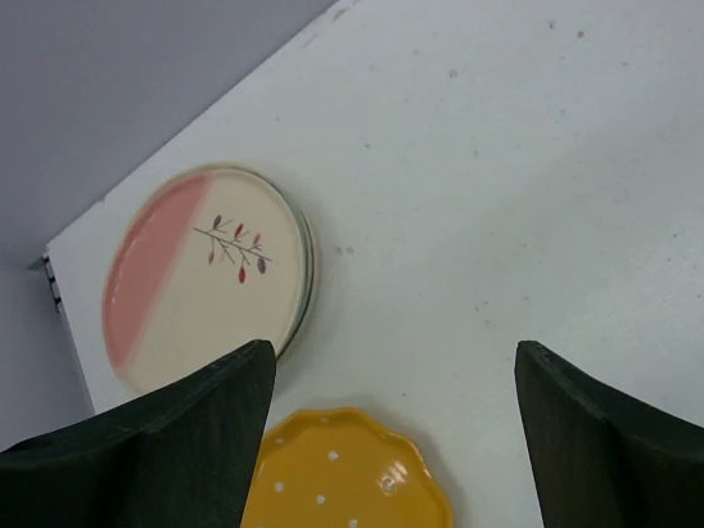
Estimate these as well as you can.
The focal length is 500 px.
which direction does the yellow plate @ [343, 520] need to be dragged to reach the cream-and-pink plate @ [203, 269], right or left?

left

Does pushing the gripper 0.1 m ahead make its fingertips undershoot the cream-and-pink plate @ [203, 269]?

yes

which way does the yellow plate @ [343, 520] move in the image to get to the cream-and-pink plate @ [203, 269], up or down?

up

